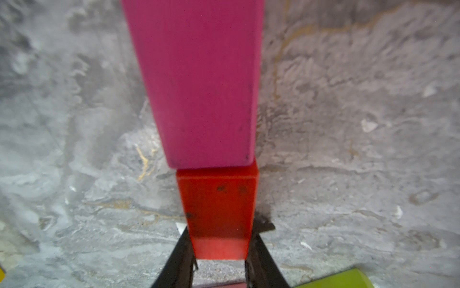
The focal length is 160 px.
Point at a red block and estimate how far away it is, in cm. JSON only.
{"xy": [218, 191], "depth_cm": 5.8}
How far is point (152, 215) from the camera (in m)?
0.09
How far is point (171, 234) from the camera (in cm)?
10.0
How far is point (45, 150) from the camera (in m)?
0.07
